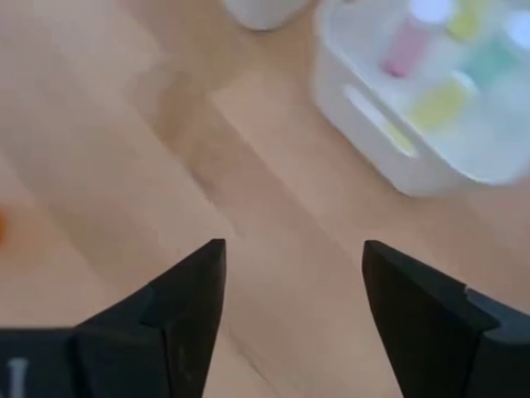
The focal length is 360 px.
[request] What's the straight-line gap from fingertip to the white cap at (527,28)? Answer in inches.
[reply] ~8.8 in.
